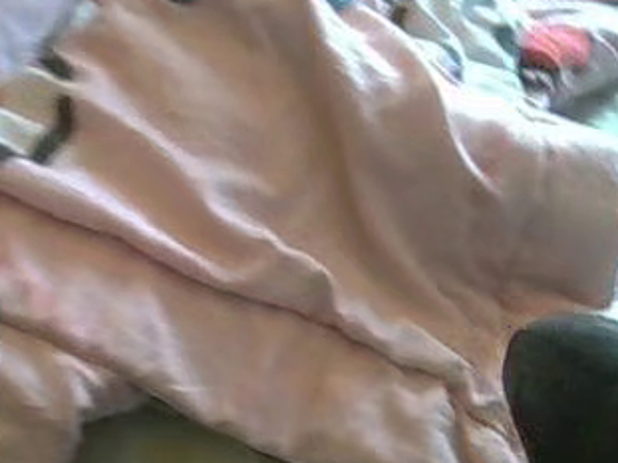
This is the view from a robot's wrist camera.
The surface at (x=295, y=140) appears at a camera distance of 36 cm.
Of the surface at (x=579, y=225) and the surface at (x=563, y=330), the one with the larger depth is the surface at (x=579, y=225).
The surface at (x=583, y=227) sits 36 cm from the camera.
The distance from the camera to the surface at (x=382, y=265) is 36 cm.
